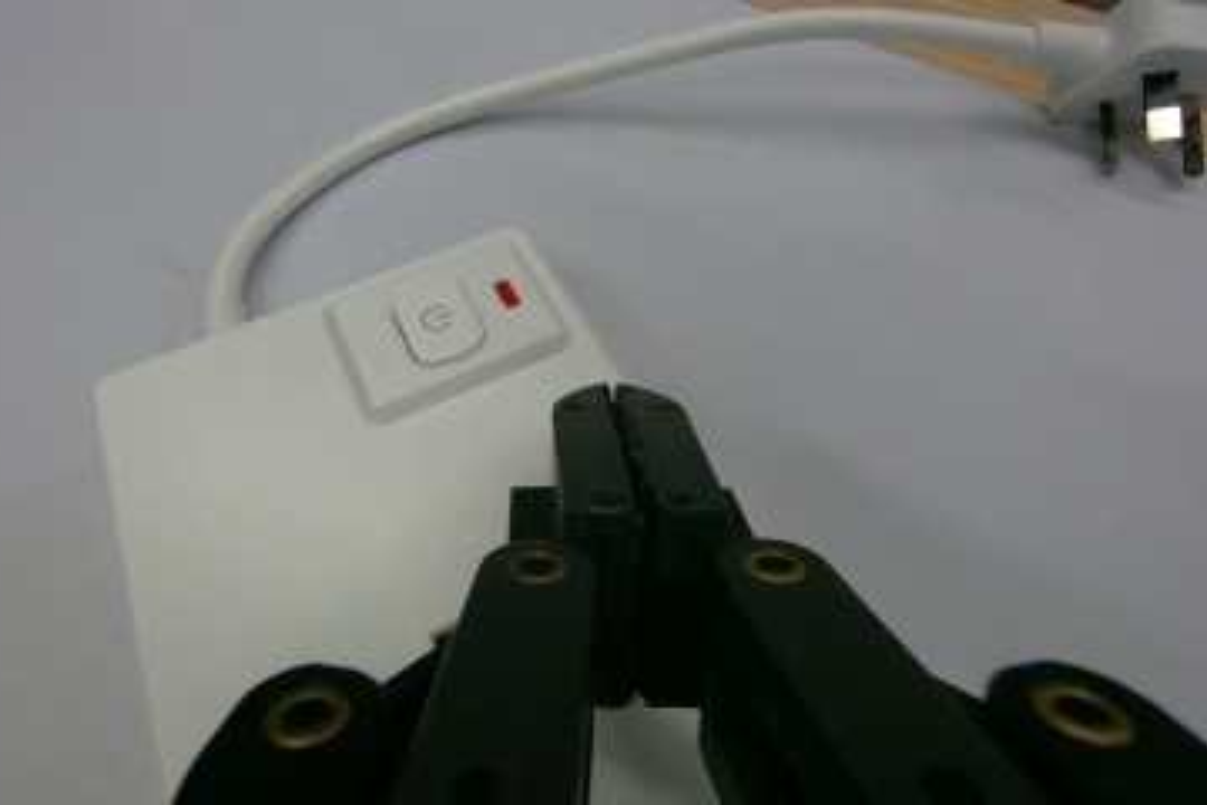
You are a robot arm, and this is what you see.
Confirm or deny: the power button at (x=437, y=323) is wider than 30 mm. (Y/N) N.
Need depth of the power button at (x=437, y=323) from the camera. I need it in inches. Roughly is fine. Approx. 5 in.
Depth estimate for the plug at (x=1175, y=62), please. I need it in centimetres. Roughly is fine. Approx. 17 cm.
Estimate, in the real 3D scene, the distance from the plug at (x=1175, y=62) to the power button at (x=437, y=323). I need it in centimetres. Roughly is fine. Approx. 18 cm.
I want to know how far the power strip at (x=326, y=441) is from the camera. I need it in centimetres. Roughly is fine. Approx. 12 cm.
